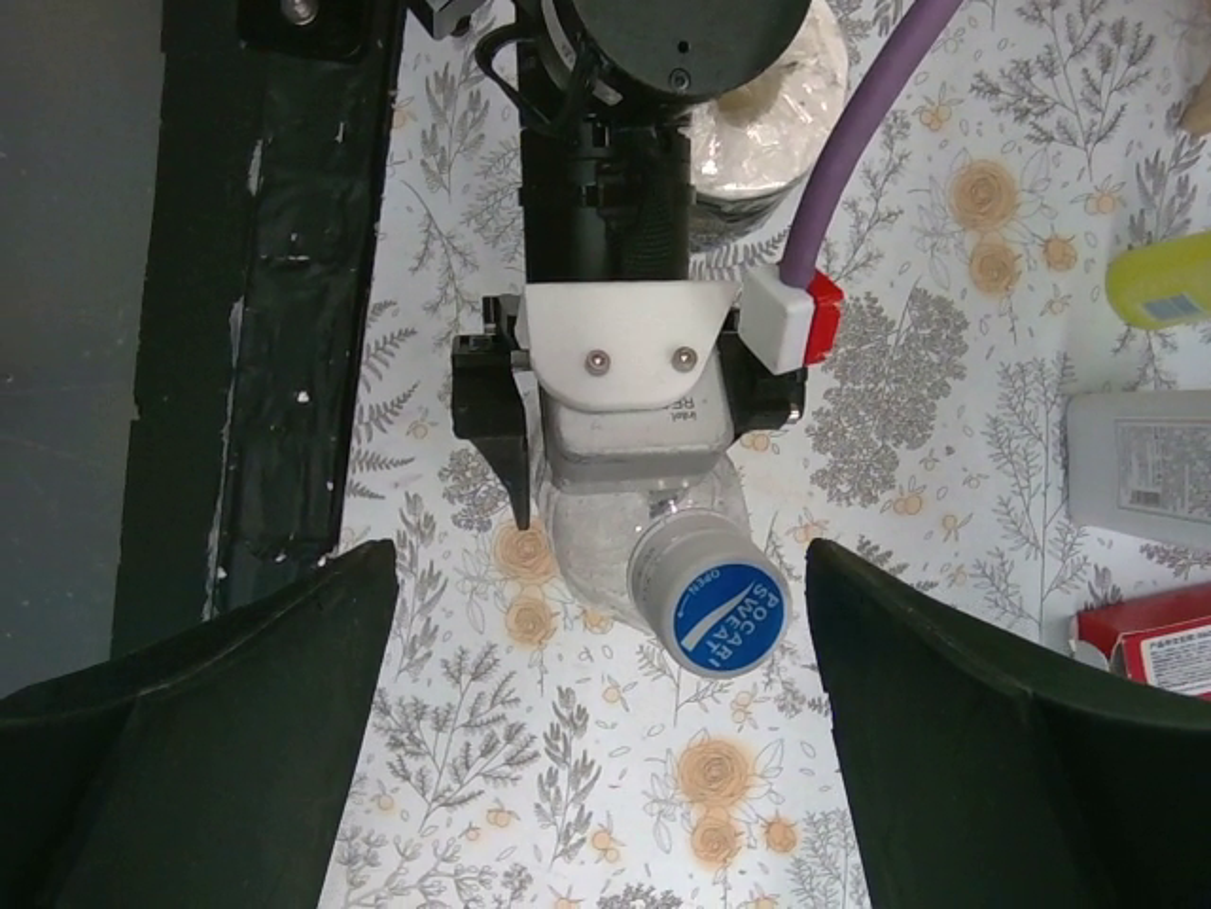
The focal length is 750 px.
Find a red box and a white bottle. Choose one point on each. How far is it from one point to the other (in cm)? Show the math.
Red box: at (1155, 639), depth ≈ 39.5 cm
White bottle: at (1138, 444), depth ≈ 36.7 cm
Offset across the image ≈ 10.8 cm
Depth offset = 39.5 − 36.7 = 2.8 cm
Distance = √(offset across the image² + depth offset²) = √(10.8² + 2.8²) = 11.2 cm
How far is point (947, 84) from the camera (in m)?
0.413
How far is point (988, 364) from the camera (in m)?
0.423
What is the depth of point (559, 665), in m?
0.431
